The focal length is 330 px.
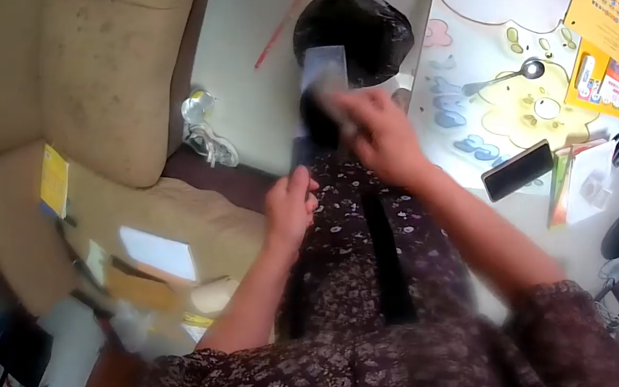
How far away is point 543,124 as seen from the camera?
0.519 m

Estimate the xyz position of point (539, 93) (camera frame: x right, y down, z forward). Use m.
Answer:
(0.431, -0.180, 0.485)

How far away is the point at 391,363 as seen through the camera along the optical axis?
0.214m

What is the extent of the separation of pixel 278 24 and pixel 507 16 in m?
0.740

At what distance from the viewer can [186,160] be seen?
1273mm

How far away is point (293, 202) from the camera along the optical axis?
1.264 ft

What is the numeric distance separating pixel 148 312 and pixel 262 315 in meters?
1.049

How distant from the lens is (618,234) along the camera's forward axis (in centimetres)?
123.3

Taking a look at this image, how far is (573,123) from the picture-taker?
0.507 meters

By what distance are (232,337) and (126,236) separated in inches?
32.12

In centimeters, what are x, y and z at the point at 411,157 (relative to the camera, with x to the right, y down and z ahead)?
(11.3, -3.9, 34.7)

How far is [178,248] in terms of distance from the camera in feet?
3.214

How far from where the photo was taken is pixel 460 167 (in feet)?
1.931

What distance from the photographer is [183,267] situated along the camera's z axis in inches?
39.61

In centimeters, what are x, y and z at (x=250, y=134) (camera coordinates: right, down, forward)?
(-22.5, -21.4, 119.8)
